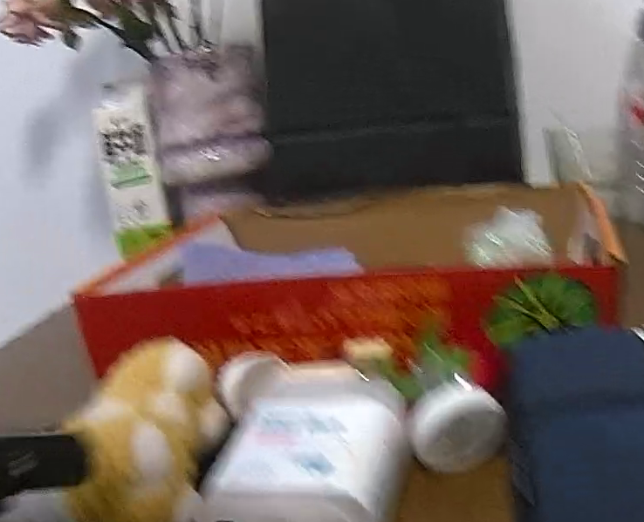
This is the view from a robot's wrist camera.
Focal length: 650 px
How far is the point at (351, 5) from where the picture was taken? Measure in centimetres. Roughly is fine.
61

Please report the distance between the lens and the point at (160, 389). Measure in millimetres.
261

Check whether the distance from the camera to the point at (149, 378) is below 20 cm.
no

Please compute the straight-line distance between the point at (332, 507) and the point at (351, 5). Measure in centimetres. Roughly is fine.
53

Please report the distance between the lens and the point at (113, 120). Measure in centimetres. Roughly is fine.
74

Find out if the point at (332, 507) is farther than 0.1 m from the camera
yes

